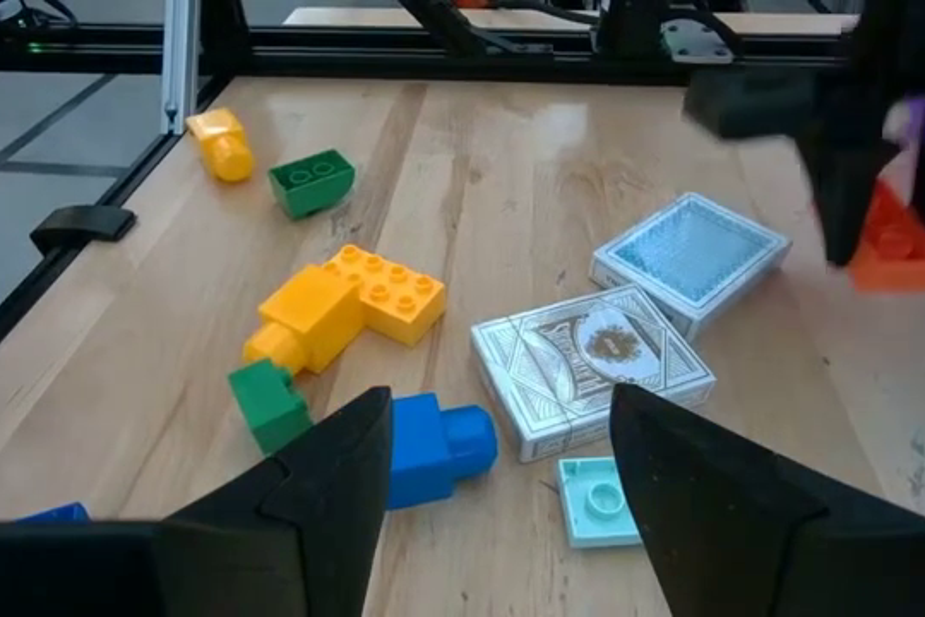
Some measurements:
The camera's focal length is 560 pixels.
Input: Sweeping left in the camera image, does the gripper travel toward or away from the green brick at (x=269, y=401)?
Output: Toward.
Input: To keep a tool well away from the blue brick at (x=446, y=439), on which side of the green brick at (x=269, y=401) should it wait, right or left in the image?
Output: Left.
